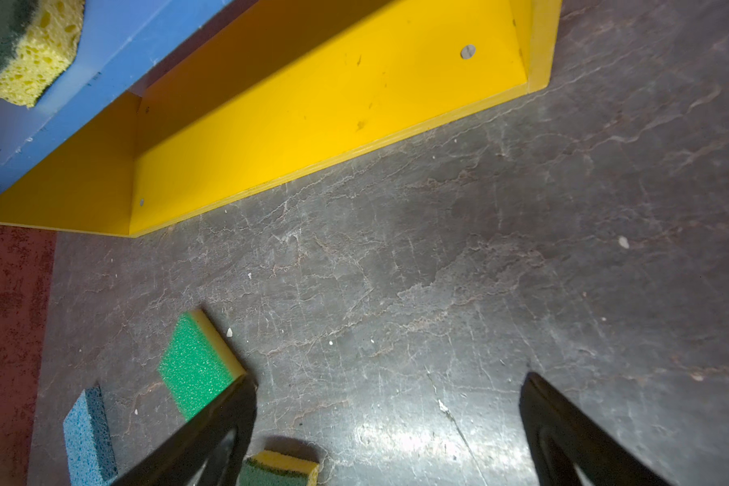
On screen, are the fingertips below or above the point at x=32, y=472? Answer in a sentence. In the frame, the fingertips are above the point at x=32, y=472.
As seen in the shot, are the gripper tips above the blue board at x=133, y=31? No.
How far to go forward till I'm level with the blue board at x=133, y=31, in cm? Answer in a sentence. For the fingertips to be even with the blue board at x=133, y=31, the arm must advance 7.3 centimeters.
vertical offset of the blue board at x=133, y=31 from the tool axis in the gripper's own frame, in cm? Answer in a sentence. The up/down offset of the blue board at x=133, y=31 from the tool axis, in the tool frame, is 10.9 centimeters up.
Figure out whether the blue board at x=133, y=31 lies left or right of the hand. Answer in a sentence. To grasp the blue board at x=133, y=31, the jaws have to slide left.
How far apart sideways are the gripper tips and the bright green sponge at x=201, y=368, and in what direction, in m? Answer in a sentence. The lateral move that lines the hand up with the bright green sponge at x=201, y=368 is 0.175 meters to the left.
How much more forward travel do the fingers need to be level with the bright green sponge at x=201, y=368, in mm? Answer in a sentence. The forward distance from the fingertips along the approach axis to the bright green sponge at x=201, y=368 is 116 millimeters.
